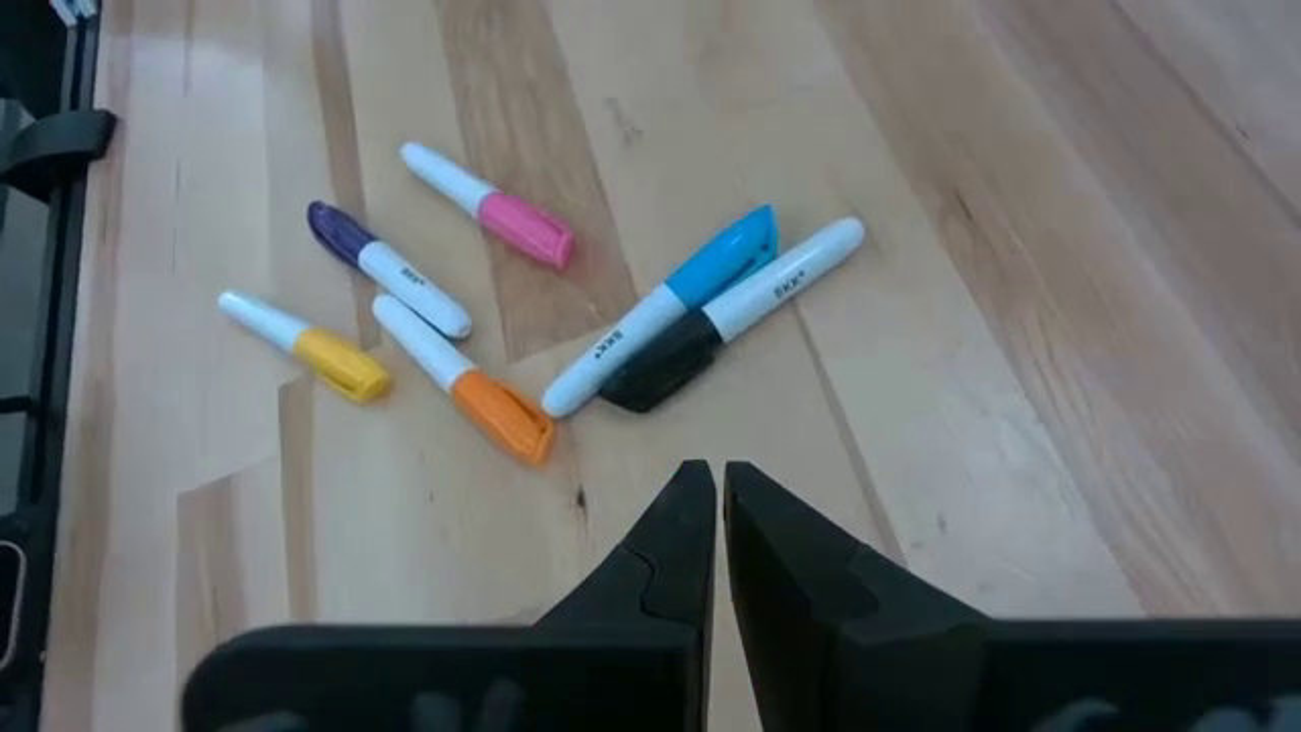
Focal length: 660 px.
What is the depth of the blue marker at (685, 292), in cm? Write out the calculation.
True span ≈ 8.5 cm
Endpoints: (543, 402), (775, 224)
Span in the image = √((775 − 543)² + (402 − 224)²) = 292 px
Distance from the camera = focal length × true span ÷ span in the image = 660 × 8.5 ÷ 292 = 19.2 cm
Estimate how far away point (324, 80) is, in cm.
28.3
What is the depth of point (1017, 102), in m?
0.193
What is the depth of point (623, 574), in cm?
6.8
